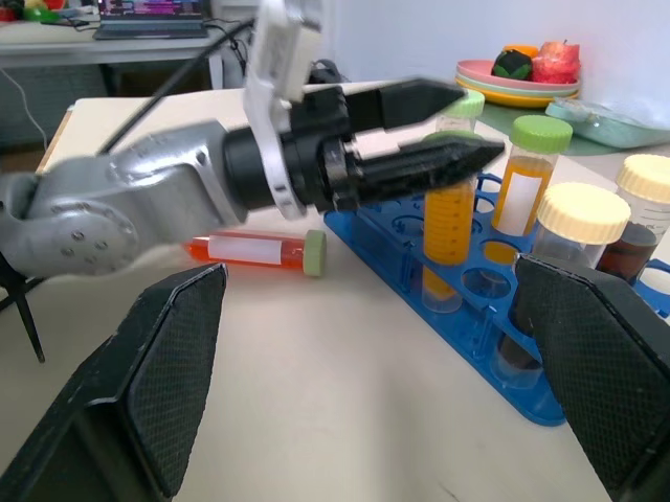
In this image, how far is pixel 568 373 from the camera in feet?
0.254

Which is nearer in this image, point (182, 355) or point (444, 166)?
point (182, 355)

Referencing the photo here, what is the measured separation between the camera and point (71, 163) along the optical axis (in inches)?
8.47

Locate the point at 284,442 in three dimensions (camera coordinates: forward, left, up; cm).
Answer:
(19.7, 2.1, -9.3)

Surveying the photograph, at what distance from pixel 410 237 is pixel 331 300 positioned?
0.069 m

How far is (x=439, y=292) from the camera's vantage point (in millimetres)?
265

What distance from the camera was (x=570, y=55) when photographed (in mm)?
671

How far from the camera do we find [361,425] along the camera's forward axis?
0.206 meters

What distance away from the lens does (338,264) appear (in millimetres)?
320

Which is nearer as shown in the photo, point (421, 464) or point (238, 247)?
point (421, 464)

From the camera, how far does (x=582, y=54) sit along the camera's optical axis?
0.671 metres

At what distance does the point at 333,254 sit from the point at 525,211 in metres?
0.143

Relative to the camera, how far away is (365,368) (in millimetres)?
237

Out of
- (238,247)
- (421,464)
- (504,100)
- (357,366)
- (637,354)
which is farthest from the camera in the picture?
(504,100)

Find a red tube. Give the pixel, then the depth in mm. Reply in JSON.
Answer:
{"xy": [255, 249], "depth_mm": 299}

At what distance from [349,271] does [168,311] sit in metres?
0.247

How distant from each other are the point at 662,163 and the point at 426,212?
0.123 metres

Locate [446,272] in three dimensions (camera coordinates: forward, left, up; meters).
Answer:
(0.254, -0.072, -0.015)
